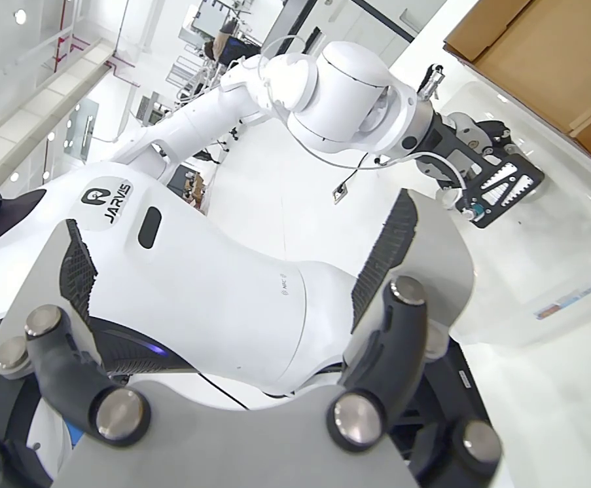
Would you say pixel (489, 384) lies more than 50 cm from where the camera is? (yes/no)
no

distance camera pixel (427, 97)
Approximately 33.5 cm.

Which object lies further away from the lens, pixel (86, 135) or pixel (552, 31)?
Farther: pixel (86, 135)

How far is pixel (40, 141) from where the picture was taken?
Approximately 351.8 cm.

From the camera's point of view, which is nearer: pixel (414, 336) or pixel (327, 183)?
Pixel (414, 336).

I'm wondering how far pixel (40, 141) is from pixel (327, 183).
Estimated: 393.2 cm.

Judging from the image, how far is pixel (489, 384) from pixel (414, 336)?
Estimated: 41.6 cm.

